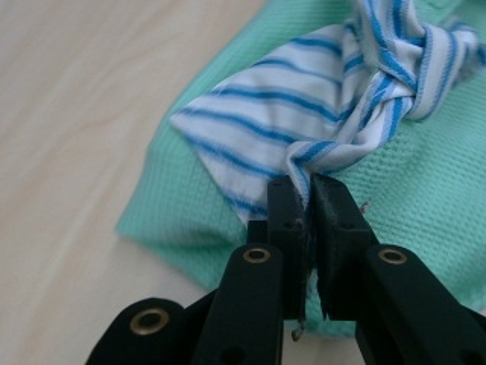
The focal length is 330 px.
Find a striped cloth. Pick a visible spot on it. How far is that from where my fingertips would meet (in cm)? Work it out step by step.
Where the fingertips would meet: pixel (303, 204), depth ≈ 11.4 cm
Striped cloth: pixel (348, 98), depth ≈ 11.3 cm
Ahead = object depth - fingertip depth = 11.3 - 11.4 = -0.1 cm
Right of the fingertips ≈ 1.6 cm
Down from the fingertips ≈ -3.6 cm
Straight-line distance = sqrt(ahead^2 + right^2 + down^2) = sqrt((-0.1)^2 + 1.6^2 + (-3.6)^2) = 3.9 cm
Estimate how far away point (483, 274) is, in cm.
9.4
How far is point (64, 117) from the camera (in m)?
0.155
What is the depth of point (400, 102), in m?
0.101
